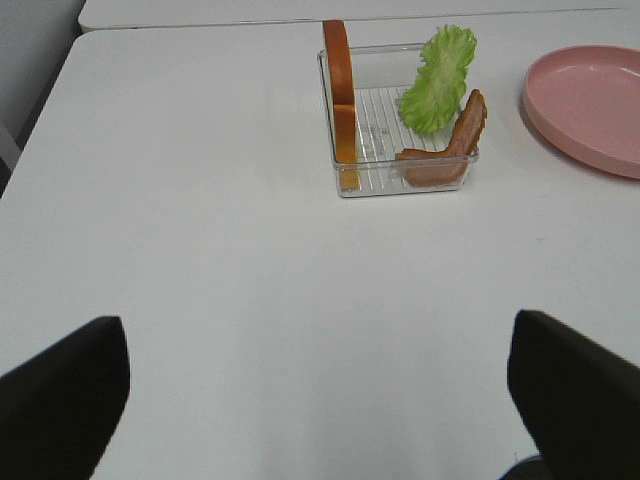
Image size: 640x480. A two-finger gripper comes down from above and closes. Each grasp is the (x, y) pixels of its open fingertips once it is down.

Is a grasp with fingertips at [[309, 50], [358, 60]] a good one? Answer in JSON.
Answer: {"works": true}

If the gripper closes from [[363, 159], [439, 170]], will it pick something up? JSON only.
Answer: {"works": false, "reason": "too_narrow"}

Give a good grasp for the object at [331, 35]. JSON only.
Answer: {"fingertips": [[392, 139], [397, 195]]}

